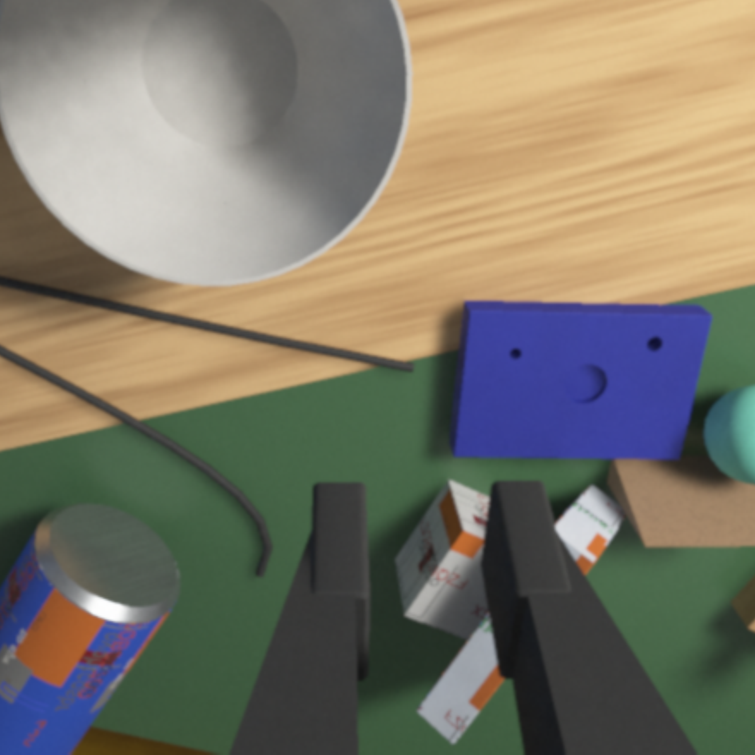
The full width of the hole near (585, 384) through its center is 0.7 inches.
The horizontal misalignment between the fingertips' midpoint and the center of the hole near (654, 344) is 6.0 inches.
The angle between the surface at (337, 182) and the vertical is 29 degrees.
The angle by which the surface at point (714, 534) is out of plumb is 17 degrees.
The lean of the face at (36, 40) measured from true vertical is 28 degrees.
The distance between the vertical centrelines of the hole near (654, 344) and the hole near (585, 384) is 1.3 inches.
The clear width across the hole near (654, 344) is 0.3 inches.
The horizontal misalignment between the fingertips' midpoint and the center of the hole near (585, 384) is 5.6 inches.
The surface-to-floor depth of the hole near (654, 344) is 0.3 inches.
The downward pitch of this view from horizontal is 64 degrees.
